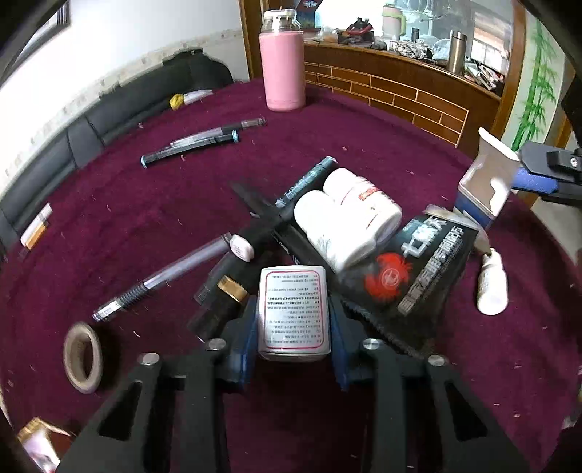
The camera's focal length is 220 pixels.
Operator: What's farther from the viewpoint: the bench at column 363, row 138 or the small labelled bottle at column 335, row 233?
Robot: the bench
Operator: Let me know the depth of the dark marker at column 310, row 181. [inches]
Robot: The dark marker at column 310, row 181 sits about 6.7 inches away.
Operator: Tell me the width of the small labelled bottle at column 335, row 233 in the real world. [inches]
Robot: Best guess: 1.1 inches.
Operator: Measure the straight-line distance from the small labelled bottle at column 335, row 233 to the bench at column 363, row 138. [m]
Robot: It comes to 0.190 meters.
